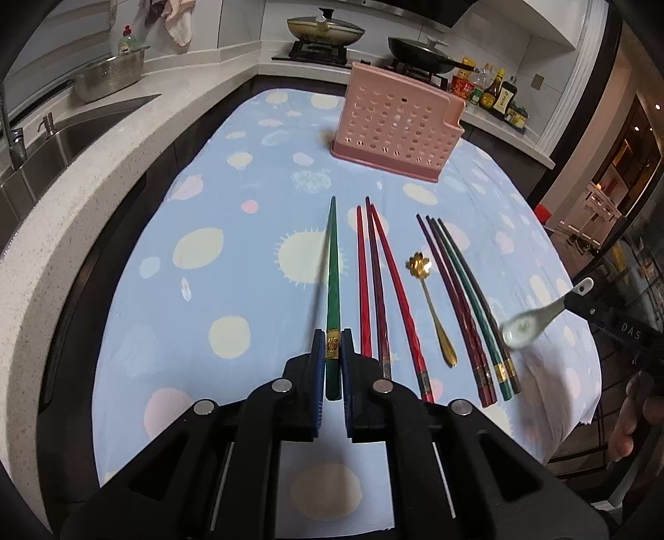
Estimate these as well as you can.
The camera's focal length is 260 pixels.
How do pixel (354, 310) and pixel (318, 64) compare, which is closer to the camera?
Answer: The closer one is pixel (354, 310).
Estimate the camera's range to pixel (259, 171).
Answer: Close to 11.5 inches.
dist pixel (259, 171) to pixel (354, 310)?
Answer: approx 8.1 inches
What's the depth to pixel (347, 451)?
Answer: Depth: 5.6 inches.
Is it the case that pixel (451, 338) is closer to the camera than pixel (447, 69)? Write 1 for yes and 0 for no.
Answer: 1
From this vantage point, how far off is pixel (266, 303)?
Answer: The depth is 7.8 inches.
